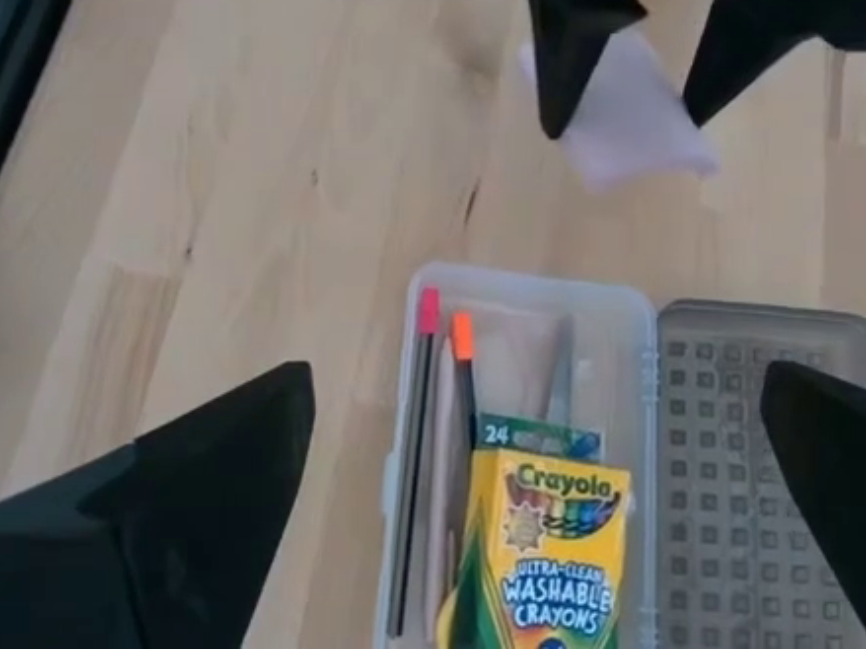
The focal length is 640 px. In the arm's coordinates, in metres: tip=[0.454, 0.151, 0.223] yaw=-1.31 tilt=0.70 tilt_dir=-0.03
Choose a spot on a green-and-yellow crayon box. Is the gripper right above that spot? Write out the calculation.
Green-and-yellow crayon box: pixel (543, 529)
Spot straight below the gripper: (399, 466)
Gap right in the image: about 0.060 m
Gap up in the image: about -0.027 m
Image right, in the arm's axes = (cos(yaw), sin(yaw)) = (cos(-1.31), sin(-1.31)) = (0.258, -0.966)
Image up, in the arm's axes = (-sin(yaw), cos(yaw)) = (0.966, 0.258)
Move = gap right * image right + gap up * image up = 0.060 * (0.258, -0.966) + (-0.027) * (0.966, 0.258) = (-0.011, -0.065) m
Goal = tip + move = (0.454, 0.151) + (-0.011, -0.065) = (0.443, 0.086) m
Distance to move = sqrt((-0.011)^2 + (-0.065)^2) = 0.066 m
Lined up (within 0.02 m)? 0.066 >= 0.02, so no
